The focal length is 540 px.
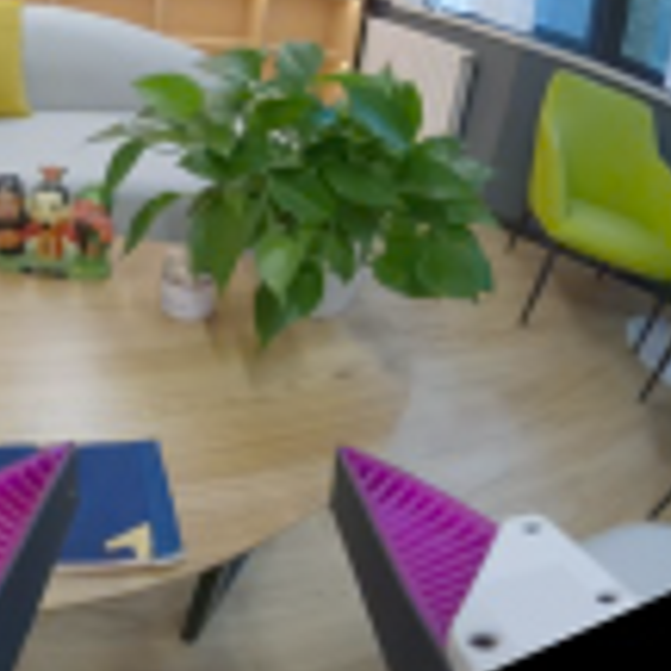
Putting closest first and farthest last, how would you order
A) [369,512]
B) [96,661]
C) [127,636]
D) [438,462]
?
[369,512], [96,661], [127,636], [438,462]

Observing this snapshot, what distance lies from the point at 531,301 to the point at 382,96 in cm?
145.5

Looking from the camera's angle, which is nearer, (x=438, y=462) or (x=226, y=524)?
(x=226, y=524)

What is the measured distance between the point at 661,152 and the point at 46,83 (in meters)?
2.302

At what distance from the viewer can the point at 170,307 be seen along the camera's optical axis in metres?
0.654

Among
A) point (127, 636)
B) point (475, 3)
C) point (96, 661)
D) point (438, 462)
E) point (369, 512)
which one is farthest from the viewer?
point (475, 3)

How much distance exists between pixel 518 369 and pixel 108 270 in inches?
50.85

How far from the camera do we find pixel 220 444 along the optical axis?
527 millimetres

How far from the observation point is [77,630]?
0.719m

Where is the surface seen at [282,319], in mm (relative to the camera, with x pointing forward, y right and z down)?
(500, -48, -14)

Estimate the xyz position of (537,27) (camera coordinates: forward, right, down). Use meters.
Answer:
(2.441, 1.185, -1.551)

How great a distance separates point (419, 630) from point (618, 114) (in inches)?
87.37

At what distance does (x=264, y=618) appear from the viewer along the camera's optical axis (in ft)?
2.765

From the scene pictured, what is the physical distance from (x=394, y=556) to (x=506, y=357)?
163.7cm

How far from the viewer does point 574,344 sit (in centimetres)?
181.4

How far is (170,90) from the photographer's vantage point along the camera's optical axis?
1.602 feet

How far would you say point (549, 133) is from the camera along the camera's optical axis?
1.688 meters

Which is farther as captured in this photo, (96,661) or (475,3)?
(475,3)

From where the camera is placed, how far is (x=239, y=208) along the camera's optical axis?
528 mm

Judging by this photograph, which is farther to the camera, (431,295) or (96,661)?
(96,661)

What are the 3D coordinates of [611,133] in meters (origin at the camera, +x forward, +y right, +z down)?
(1.816, 1.127, -0.708)

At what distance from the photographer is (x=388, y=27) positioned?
8.878 feet

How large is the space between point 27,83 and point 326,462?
1433mm
